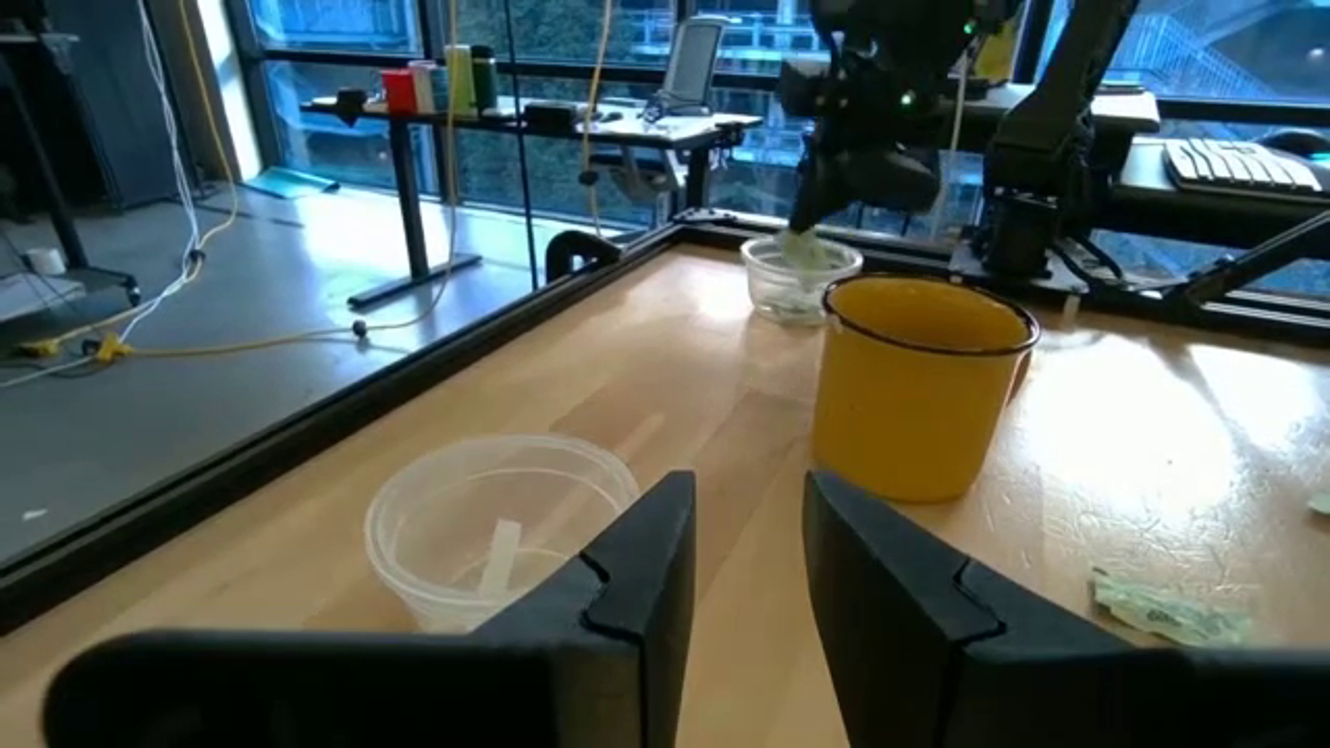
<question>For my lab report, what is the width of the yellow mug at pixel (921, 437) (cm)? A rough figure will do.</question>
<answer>10 cm.</answer>
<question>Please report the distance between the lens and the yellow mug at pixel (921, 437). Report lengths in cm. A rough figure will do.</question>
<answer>34 cm.</answer>
